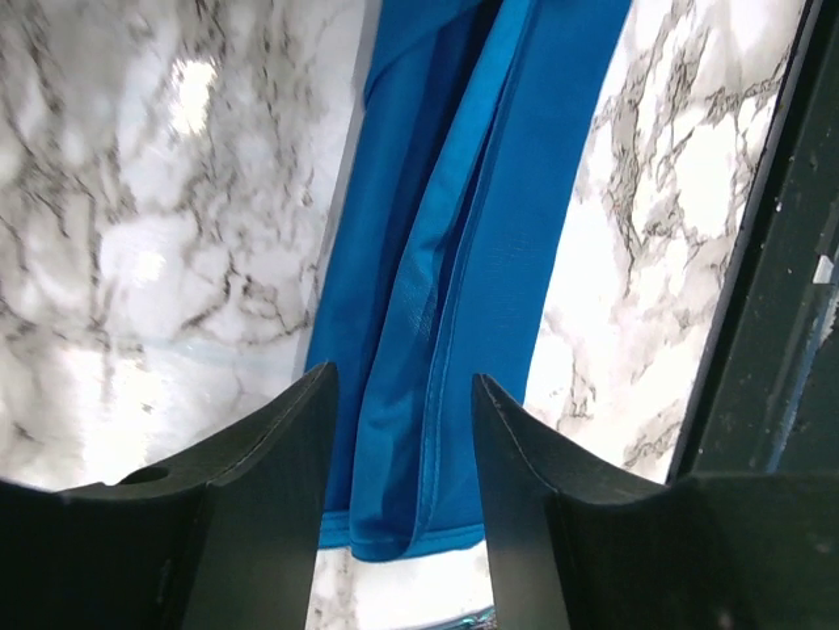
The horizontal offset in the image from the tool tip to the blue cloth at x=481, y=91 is 2.8 centimeters right.
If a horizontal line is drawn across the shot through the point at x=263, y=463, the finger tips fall above it.
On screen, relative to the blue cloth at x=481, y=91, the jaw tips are lower.
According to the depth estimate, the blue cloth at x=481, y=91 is 18.6 centimeters from the camera.
